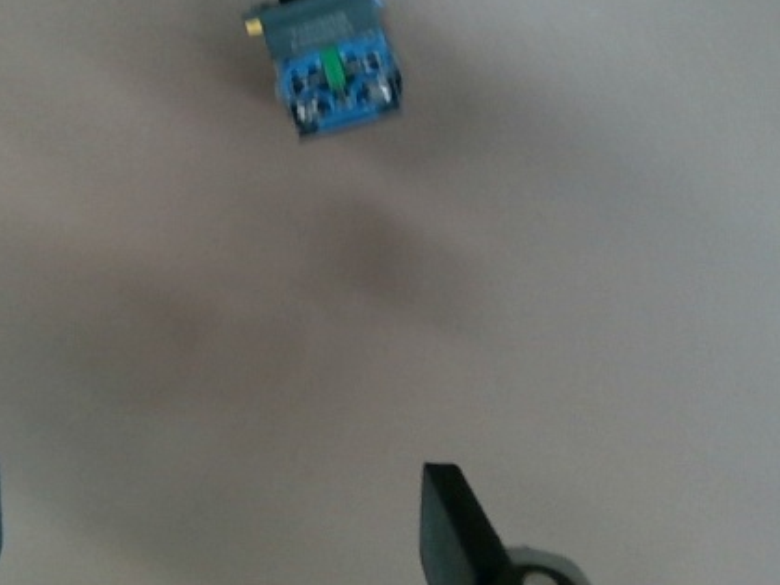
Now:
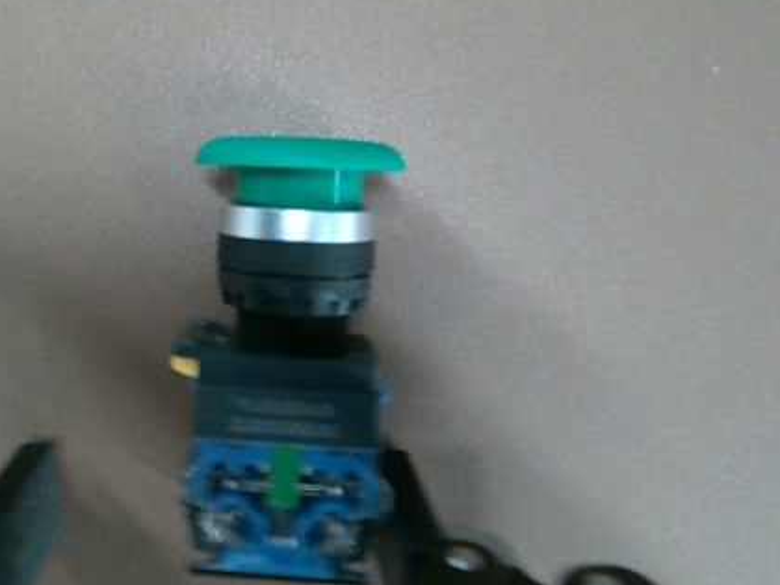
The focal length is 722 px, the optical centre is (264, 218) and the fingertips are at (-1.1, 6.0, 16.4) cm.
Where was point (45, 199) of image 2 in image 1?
out of view
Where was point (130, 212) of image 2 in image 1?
out of view
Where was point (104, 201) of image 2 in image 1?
out of view
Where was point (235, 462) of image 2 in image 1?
[301, 67]
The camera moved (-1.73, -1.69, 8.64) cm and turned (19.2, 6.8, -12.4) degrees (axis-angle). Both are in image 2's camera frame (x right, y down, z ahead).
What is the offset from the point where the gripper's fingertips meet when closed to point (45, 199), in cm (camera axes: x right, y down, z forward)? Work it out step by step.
Same point in image 1: out of view, so can't triangulate
Depth ≈ 15.2 cm
Right of the camera = (x - centre x) · depth / focal length = (45 - 264) · 15.2 / 722 = -4.6 cm
Down from the camera = (y - centre y) · depth / focal length = (199 - 218) · 15.2 / 722 = -0.4 cm
Offset = (right, down, depth) - fingertips = (-4.6, -0.4, 15.2) - (-1.1, 6.0, 16.4) = (-3.5, -6.4, -1.2) cm
Between the fingers? no
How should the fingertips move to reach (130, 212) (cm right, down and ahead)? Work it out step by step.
Same point in image 1: out of view, so can't triangulate
Depth ≈ 15.1 cm
Right of the camera = (x - centre x) · depth / focal length = (130 - 264) · 15.1 / 722 = -2.8 cm
Down from the camera = (y - centre y) · depth / focal length = (212 - 218) · 15.1 / 722 = -0.1 cm
Offset = (right, down, depth) - fingertips = (-2.8, -0.1, 15.1) - (-1.1, 6.0, 16.4) = (-1.7, -6.1, -1.3) cm
Between the fingers? no
